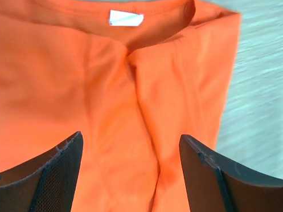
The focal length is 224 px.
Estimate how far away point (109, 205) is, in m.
0.255
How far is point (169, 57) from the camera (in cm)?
20.5
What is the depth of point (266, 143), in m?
0.343
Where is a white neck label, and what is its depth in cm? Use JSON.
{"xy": [126, 18], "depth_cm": 19.7}
